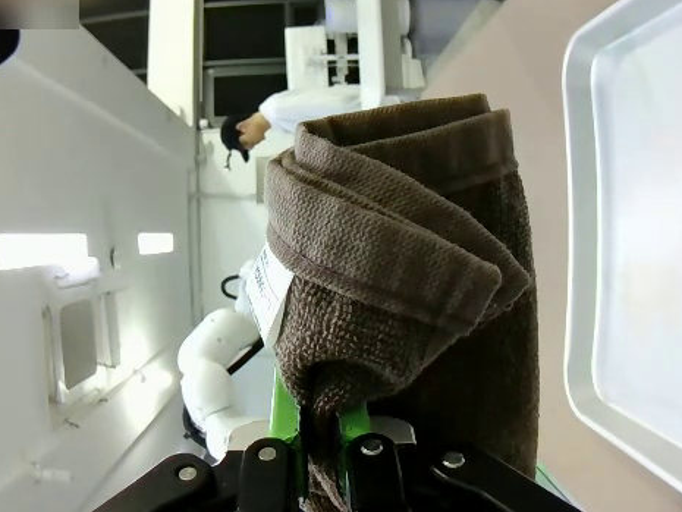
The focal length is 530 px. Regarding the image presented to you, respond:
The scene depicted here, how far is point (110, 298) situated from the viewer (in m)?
3.507

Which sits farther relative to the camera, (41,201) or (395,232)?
(41,201)

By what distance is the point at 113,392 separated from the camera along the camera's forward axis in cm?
343.1

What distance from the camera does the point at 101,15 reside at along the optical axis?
5.035m

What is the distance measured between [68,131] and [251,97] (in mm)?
3195

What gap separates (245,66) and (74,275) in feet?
12.180

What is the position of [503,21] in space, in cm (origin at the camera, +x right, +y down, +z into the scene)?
(23.1, -32.1, 67.2)

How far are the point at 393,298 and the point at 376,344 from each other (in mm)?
11

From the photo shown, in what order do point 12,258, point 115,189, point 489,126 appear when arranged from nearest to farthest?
1. point 489,126
2. point 12,258
3. point 115,189

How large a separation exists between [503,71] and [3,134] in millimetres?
2444

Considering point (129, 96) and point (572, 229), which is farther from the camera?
point (129, 96)

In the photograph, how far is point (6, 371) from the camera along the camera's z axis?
217.3 cm

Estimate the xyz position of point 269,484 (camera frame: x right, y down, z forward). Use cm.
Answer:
(-1.3, 4.3, 9.5)

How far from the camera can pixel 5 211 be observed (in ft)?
7.375

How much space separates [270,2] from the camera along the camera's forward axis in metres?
5.848

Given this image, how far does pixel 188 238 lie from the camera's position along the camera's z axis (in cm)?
535.7

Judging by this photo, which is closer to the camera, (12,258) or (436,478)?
(436,478)

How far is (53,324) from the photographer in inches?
105.39

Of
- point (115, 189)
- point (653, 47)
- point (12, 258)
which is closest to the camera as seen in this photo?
point (653, 47)

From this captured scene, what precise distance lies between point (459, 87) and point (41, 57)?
265.6cm

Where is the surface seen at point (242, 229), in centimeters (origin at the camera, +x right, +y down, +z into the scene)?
(-105.7, -28.2, 570.9)

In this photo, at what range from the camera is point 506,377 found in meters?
0.142

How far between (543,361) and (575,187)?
24.0 cm
